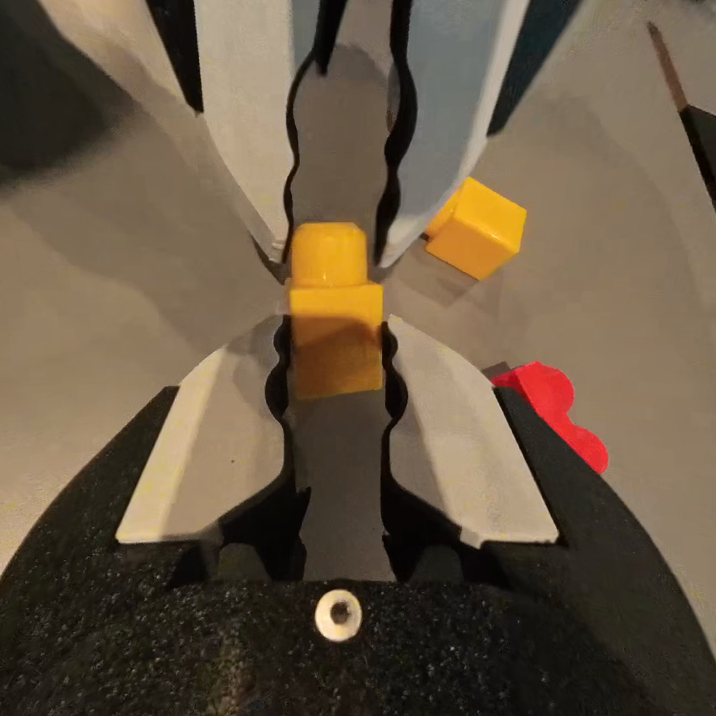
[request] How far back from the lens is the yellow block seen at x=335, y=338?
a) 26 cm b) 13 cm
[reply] b
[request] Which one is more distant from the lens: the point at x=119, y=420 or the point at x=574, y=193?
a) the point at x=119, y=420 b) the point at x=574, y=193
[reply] b
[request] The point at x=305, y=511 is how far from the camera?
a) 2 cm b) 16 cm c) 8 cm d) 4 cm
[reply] b
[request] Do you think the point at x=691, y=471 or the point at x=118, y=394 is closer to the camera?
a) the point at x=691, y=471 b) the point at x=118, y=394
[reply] b
